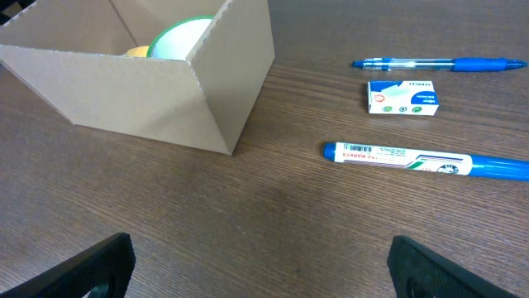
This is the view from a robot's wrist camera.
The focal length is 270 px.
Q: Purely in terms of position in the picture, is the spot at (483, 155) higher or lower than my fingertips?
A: The spot at (483, 155) is higher in the picture.
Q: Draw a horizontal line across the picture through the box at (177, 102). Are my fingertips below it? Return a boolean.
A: True.
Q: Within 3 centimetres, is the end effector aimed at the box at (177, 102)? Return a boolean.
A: False
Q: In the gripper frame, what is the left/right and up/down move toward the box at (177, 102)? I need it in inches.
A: Move 2.4 inches to the left and 0.8 inches up.
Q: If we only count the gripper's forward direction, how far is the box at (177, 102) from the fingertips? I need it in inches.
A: Something like 4.5 inches.
